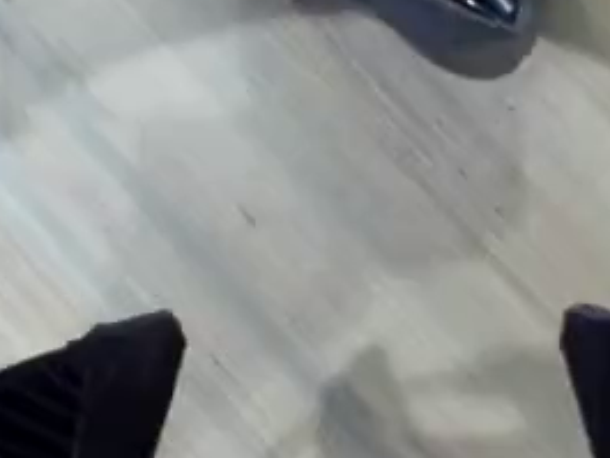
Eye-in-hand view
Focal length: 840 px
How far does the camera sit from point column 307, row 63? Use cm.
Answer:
44.2 cm or so.
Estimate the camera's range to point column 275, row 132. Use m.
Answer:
0.443 m or so.
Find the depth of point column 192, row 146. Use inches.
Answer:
Somewhere near 17.7 in.
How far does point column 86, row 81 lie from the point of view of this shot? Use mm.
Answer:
Depth: 465 mm.
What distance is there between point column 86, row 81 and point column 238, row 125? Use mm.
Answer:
Around 87 mm, point to point.
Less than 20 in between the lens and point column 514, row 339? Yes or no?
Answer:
yes
